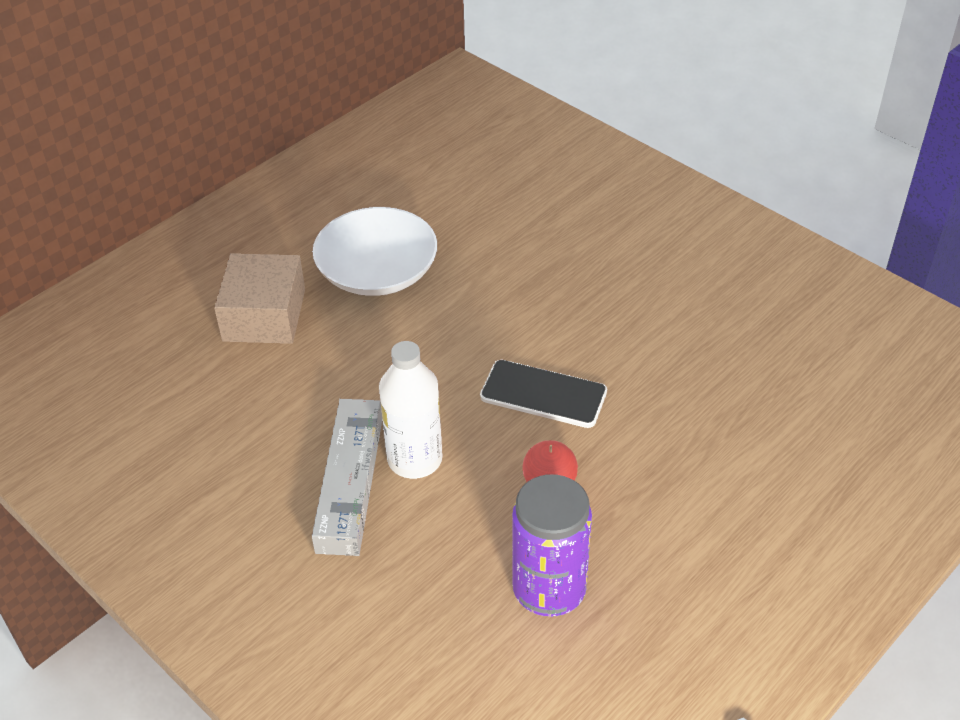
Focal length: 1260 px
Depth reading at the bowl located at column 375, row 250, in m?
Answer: 1.70
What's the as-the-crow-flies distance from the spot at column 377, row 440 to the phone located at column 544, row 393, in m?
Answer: 0.21
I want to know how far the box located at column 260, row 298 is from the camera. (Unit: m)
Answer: 1.56
